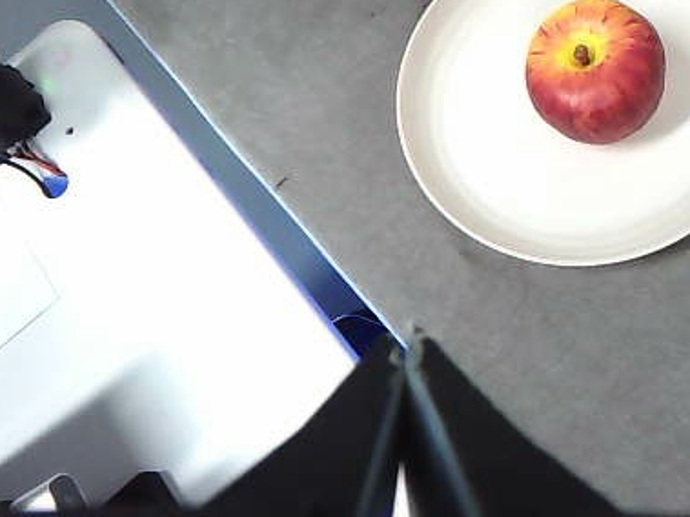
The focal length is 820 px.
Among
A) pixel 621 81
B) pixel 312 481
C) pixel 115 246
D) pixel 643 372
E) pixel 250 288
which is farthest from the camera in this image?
pixel 115 246

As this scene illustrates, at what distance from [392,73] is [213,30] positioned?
12.9 cm

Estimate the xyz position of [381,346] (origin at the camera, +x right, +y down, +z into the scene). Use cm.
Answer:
(0.5, 1.3, 12.4)

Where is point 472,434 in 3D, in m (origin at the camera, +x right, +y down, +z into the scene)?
(0.015, 0.020, 0.096)

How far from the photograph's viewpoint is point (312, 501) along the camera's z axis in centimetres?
8.3

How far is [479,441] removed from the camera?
9.5cm

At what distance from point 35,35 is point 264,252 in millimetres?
245

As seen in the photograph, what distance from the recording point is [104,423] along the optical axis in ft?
1.633

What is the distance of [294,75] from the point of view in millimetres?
514

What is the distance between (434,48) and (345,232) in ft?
0.395

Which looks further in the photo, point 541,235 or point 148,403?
point 148,403

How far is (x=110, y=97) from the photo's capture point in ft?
1.805

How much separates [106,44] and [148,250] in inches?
6.05

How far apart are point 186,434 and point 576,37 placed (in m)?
0.303

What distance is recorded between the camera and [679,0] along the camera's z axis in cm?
43.2

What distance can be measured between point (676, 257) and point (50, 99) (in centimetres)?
41.2

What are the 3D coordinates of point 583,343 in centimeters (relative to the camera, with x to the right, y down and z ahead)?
(12.5, 4.5, 42.7)

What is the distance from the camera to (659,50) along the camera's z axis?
1.281 ft

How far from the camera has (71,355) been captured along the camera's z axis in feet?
1.686

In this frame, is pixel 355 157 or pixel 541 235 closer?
pixel 541 235

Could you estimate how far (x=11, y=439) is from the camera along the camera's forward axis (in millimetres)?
515

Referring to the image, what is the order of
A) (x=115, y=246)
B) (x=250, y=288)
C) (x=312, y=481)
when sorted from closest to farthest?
1. (x=312, y=481)
2. (x=250, y=288)
3. (x=115, y=246)
